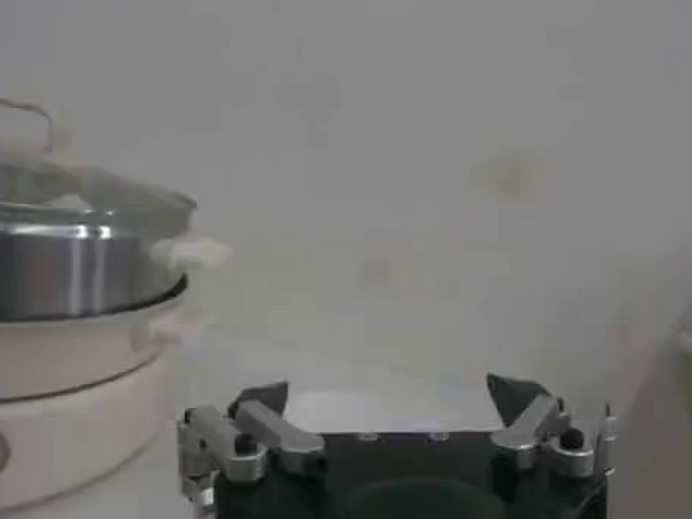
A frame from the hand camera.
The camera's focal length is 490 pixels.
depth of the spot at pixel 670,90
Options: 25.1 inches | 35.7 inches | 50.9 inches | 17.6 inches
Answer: 25.1 inches
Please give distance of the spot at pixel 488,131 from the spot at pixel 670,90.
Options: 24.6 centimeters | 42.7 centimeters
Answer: 24.6 centimeters
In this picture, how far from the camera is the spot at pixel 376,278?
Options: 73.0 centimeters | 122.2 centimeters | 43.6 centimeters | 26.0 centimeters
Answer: 73.0 centimeters
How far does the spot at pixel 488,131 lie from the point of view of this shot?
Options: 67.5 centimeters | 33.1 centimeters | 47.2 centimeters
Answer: 67.5 centimeters
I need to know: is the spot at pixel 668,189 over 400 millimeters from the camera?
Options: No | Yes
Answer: Yes
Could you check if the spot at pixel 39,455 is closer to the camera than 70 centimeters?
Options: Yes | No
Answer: Yes
